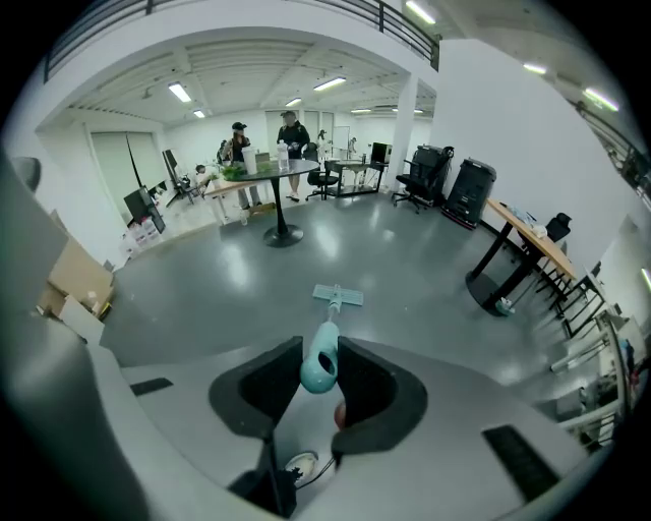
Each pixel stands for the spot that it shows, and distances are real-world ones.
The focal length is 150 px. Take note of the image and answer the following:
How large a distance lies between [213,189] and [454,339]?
9.216 feet

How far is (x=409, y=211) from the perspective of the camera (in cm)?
223.3

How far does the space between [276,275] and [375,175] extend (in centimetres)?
332.1

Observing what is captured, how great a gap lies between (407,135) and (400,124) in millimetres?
237

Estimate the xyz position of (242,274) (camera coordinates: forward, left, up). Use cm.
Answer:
(120.3, 69.8, -11.7)

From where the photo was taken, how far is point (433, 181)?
1.925 m

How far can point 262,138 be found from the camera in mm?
4206

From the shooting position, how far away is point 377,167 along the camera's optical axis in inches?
95.47

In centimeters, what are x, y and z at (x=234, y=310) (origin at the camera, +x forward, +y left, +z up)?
(95.2, 63.3, -35.2)

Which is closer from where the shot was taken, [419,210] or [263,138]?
[419,210]

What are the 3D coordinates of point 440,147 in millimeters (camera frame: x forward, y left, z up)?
(2209, -2295, 2255)

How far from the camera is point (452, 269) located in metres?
1.305

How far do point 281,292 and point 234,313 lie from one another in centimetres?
36.2

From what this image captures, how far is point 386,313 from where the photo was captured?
3.192 ft

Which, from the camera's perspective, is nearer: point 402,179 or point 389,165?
point 402,179

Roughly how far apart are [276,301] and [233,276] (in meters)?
0.486

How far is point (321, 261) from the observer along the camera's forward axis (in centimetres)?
133.4

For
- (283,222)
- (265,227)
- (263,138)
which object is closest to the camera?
(283,222)

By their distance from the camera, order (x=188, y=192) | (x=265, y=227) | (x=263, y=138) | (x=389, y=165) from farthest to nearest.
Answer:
1. (x=263, y=138)
2. (x=188, y=192)
3. (x=389, y=165)
4. (x=265, y=227)

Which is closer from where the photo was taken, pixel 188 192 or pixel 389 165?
pixel 389 165

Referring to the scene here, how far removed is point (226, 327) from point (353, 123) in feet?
25.187

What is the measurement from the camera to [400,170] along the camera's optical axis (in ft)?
8.340

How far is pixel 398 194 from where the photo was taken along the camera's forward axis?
248.1 cm
